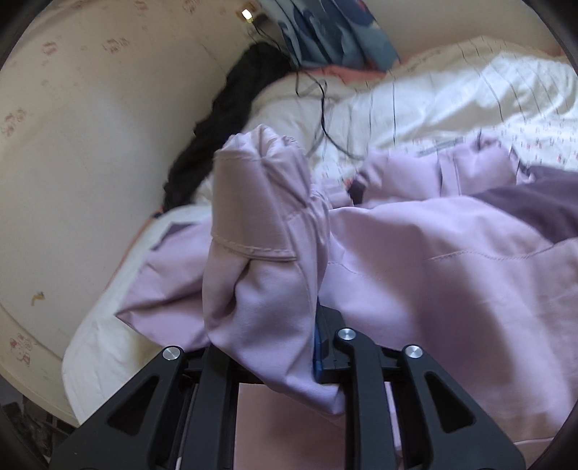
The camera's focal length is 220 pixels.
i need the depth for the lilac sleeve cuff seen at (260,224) ~67 millimetres
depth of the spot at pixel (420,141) ~307 millimetres
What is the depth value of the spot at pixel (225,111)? ~602 millimetres
